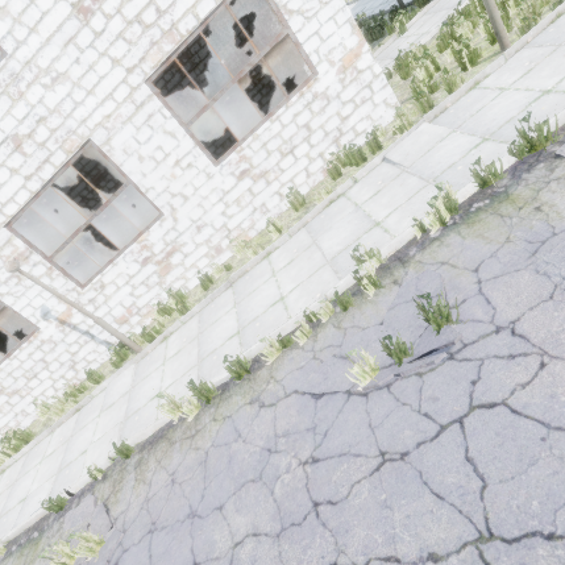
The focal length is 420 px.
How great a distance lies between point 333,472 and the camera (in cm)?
402

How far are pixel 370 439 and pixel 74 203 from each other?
1818cm

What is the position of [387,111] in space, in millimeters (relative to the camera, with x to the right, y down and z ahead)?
(2334, -3721, 9994)

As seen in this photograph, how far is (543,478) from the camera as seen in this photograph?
2.88 meters

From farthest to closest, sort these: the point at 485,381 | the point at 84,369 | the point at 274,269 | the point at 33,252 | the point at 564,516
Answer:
1. the point at 84,369
2. the point at 33,252
3. the point at 274,269
4. the point at 485,381
5. the point at 564,516

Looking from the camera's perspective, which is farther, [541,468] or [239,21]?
[239,21]

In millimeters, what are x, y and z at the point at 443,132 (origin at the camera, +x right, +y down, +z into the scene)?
(2831, -2583, 7907)

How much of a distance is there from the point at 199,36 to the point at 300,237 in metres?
12.1

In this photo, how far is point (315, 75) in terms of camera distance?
374 inches

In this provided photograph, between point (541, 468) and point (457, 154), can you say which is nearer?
point (541, 468)

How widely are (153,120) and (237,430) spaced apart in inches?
271

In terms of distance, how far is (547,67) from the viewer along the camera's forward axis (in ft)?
23.7

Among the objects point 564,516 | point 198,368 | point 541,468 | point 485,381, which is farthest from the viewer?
point 198,368

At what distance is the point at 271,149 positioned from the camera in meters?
9.90

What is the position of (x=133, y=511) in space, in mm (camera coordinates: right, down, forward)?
(-2133, 3292, 5624)

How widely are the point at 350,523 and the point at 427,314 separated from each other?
6.91 feet

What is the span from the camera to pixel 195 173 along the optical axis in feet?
32.3

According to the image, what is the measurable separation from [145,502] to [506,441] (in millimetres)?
4793

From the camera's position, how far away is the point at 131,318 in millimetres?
11000

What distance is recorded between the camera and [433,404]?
3.89 metres

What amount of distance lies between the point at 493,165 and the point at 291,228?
13.7ft

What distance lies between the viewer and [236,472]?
4.90 meters
